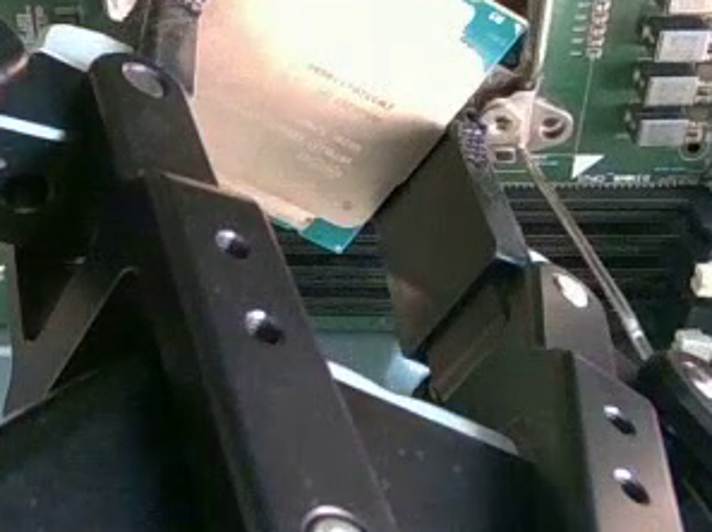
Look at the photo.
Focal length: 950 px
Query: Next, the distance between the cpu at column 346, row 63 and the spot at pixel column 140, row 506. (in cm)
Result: 8.9 centimetres
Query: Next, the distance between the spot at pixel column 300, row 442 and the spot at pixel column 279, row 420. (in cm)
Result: 0.2 centimetres
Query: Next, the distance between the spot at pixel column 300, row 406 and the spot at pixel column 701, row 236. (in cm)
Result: 16.5 centimetres
